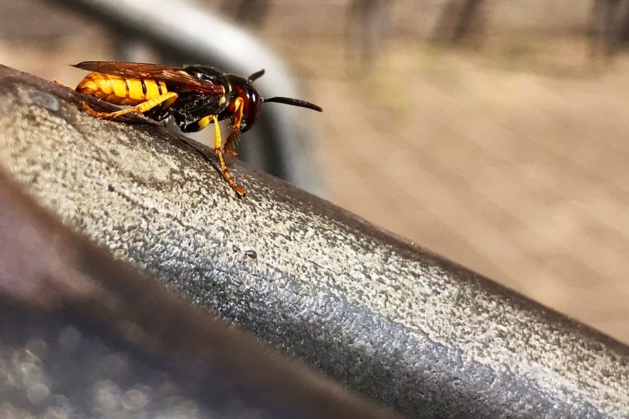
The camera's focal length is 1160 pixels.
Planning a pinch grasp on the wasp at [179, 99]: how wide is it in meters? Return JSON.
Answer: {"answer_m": 0.004}
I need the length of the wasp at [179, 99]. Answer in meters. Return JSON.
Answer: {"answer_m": 0.018}
